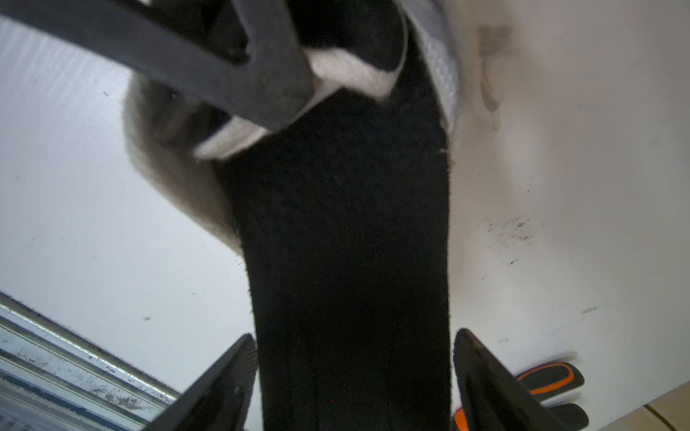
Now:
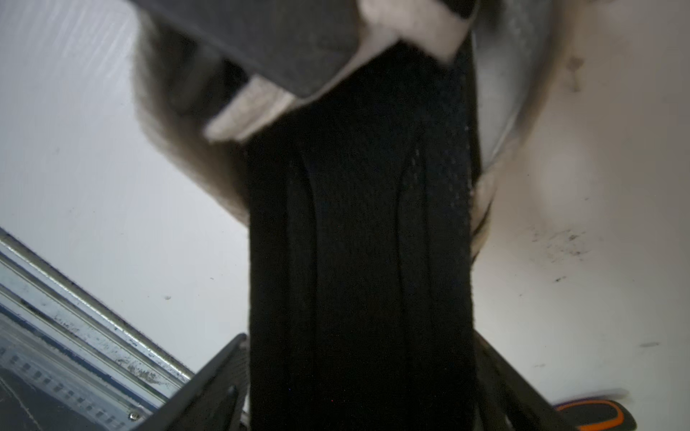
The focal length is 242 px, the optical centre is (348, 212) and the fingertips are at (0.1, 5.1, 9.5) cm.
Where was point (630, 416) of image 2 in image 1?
[579, 373]
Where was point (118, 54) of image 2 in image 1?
[85, 79]
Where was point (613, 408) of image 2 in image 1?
[566, 369]
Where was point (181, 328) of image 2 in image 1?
[163, 348]
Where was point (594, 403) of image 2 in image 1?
[550, 367]
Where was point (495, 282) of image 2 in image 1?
[461, 270]
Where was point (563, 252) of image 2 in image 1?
[514, 238]
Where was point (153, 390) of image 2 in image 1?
[135, 417]
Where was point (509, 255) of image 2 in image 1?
[470, 245]
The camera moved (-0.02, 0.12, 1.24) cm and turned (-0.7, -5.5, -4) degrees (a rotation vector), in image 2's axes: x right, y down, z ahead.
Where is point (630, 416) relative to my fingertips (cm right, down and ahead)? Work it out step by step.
In image 1: (579, 373)
Lens distortion: small
Corrected for the turn = (579, 373) rotated by (0.7, 5.5, 4) degrees = (612, 403)
Disparity in x = 612 - 630 = -18 px
Pixels from centre = 612 - 348 = 264 px
Depth = (focal length · move right - pixels from centre · move ahead) / disparity = (242 · (-0.02) - 264 · 1.24) / (-18) = (-4.84 - 327.36) / (-18) = -332.2 / (-18) = 18.5 cm
Right of the camera ≈ 21.6 cm
Down from the camera ≈ 14.7 cm
From the fingertips = (right, down, depth) - fingertips = (21.6, 14.7, 18.5) - (0.1, 5.1, 9.5) = (21.5, 9.6, 9.0) cm
Would the fingertips close on that exact spot? no
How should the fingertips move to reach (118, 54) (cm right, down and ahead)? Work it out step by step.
In image 1: (85, 79)
Lens distortion: small
Corrected for the turn = (85, 79) rotated by (0.7, 5.5, 4) degrees = (138, 71)
Disparity in x = 138 - 118 = 20 px
Pixels from centre = 138 - 348 = -210 px
Depth = (focal length · move right - pixels from centre · move ahead) / disparity = (242 · (-0.02) - (-210) · 1.24) / 20 = (-4.84 - (-260.4)) / 20 = 255.56 / 20 = 12.8 cm
Right of the camera ≈ -12.2 cm
Down from the camera ≈ -7.8 cm
From the fingertips = (right, down, depth) - fingertips = (-12.2, -7.8, 12.8) - (0.1, 5.1, 9.5) = (-12.3, -12.9, 3.3) cm
Would the fingertips close on that exact spot? no
